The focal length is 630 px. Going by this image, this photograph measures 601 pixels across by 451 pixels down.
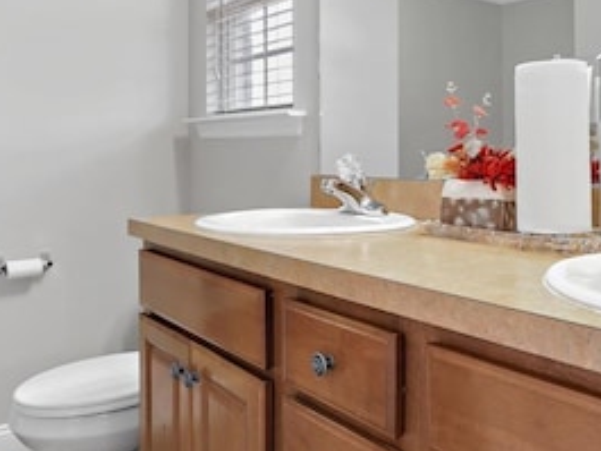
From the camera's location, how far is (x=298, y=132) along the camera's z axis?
2.03m

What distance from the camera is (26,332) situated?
240cm

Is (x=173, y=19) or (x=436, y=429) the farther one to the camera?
(x=173, y=19)

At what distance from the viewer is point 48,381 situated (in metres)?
1.98

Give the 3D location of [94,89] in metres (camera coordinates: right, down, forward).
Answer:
(-0.80, -0.54, 2.45)

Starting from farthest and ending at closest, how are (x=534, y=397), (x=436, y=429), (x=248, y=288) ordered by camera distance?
(x=248, y=288) > (x=436, y=429) > (x=534, y=397)

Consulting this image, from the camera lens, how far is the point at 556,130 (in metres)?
1.10

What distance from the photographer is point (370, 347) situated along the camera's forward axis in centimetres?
88

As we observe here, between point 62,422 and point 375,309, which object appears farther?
point 62,422

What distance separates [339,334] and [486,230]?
46 cm

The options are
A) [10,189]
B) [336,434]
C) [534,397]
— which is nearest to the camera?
[534,397]

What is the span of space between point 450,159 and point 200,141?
1413mm

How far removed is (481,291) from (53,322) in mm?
2060

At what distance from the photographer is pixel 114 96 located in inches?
98.4

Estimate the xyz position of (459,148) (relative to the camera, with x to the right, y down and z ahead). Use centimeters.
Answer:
(36, -18, 141)

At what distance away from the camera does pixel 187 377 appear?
138 cm

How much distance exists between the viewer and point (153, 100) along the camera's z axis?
2.59m

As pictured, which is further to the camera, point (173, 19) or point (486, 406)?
point (173, 19)

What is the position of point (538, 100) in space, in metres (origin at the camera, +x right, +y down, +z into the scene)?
(0.44, -0.23, 1.11)

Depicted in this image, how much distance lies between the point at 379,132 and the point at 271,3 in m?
0.70

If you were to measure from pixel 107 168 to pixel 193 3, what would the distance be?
0.78 metres

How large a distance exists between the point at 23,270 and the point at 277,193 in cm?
94

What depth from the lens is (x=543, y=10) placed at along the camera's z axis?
131 cm
